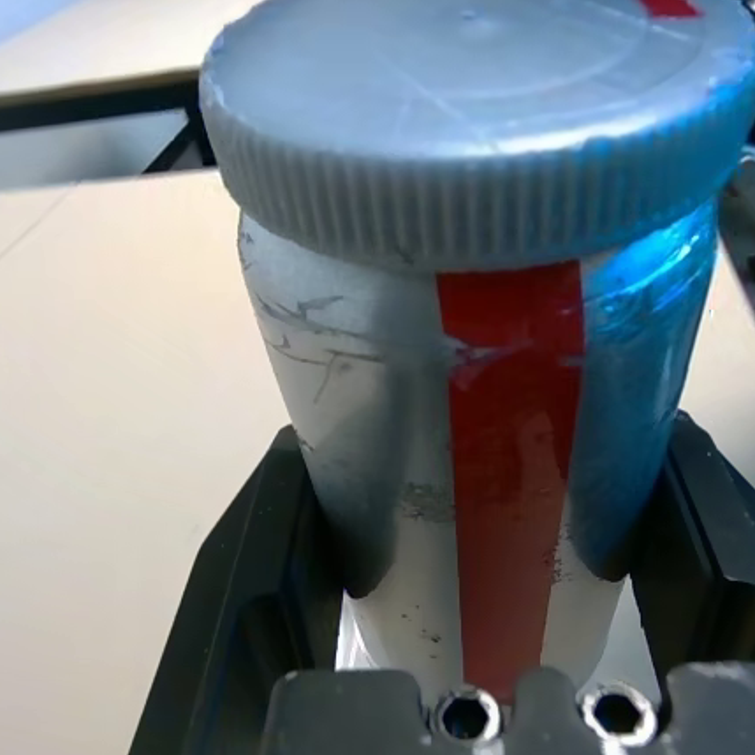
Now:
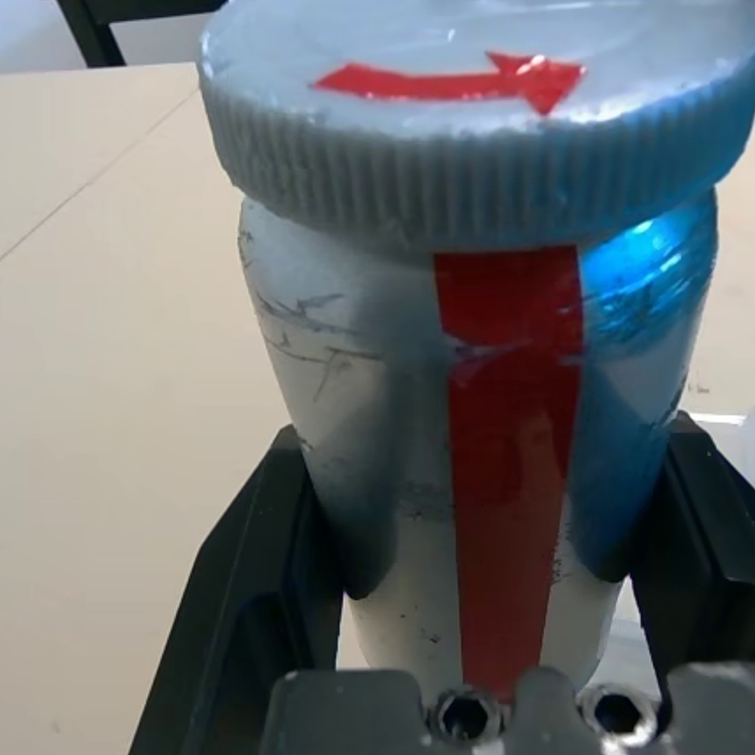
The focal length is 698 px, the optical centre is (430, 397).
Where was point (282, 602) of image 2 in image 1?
on the gripper
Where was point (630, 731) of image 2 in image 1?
on the gripper
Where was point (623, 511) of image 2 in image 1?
on the gripper
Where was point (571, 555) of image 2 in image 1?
on the gripper
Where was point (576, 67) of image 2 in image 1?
moved
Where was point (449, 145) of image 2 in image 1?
moved
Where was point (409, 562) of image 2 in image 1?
on the gripper
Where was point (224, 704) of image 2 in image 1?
on the gripper
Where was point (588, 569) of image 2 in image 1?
on the gripper
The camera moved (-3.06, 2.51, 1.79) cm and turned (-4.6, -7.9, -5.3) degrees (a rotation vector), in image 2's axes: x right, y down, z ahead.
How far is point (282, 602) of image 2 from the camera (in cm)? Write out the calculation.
Match in image 1: it moves with the camera, so can't triangulate
Depth ≈ 8.7 cm
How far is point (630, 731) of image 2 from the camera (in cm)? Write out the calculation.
Match in image 1: it moves with the camera, so can't triangulate
Depth ≈ 6.7 cm
